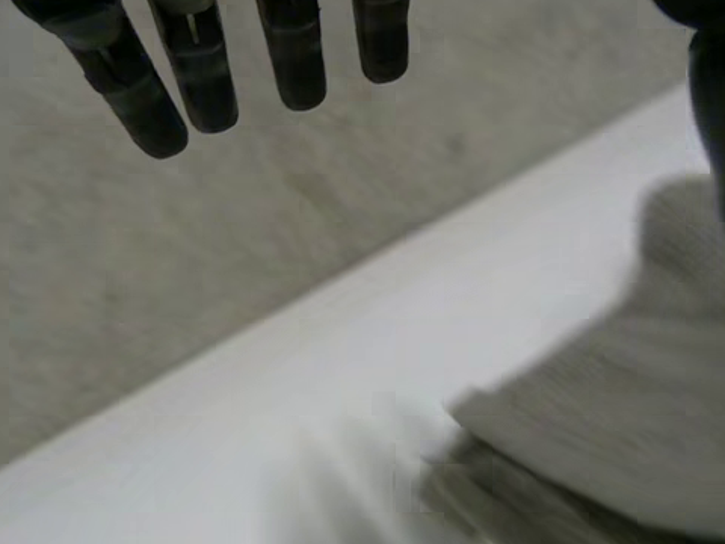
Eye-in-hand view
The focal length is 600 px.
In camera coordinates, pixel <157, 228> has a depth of 623mm.
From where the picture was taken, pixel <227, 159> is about 636mm away.
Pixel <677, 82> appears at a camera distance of 818mm.
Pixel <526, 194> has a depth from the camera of 647mm.
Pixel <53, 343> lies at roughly 605mm from the camera.
